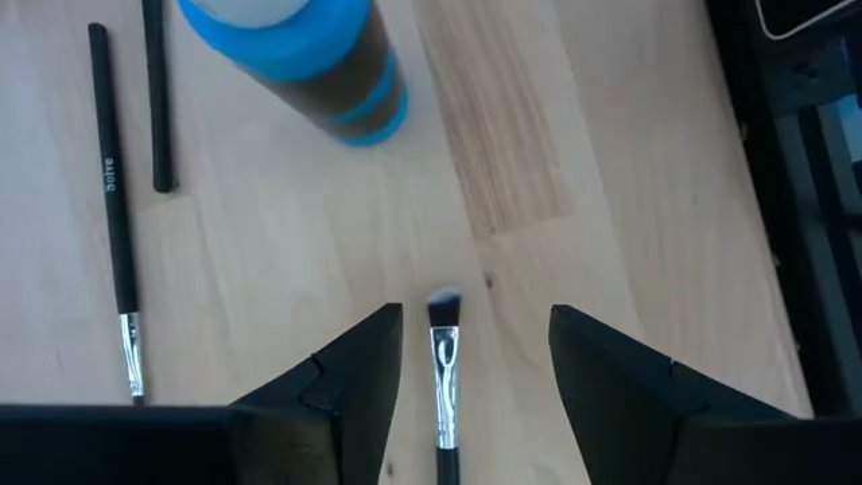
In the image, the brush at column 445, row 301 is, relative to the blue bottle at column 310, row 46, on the right.
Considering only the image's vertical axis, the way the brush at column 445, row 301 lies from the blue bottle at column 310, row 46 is down.
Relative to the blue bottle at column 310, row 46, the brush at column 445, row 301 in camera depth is farther.
